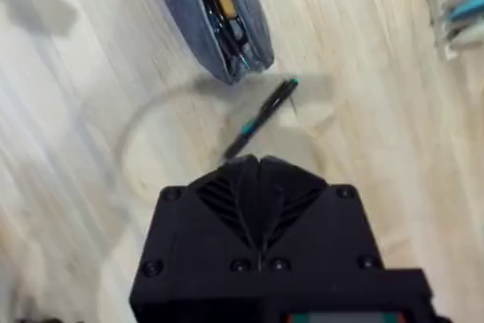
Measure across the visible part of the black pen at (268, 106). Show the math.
Physical span ≈ 13.0 cm
Edge pixels: (223, 157), (295, 78)
Span in pixels = √((295 − 223)² + (157 − 78)²) = 107 px
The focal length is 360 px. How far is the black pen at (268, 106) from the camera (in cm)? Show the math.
Depth = focal length × physical span ÷ span in pixels = 360 × 13.0 ÷ 107 = 43.7 cm
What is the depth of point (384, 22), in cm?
44.3
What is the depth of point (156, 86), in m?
0.427
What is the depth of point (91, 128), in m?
0.426
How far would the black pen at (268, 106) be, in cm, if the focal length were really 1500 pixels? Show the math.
Depth = focal length × physical span ÷ span in pixels = 1500 × 13.0 ÷ 107 = 182.2 cm
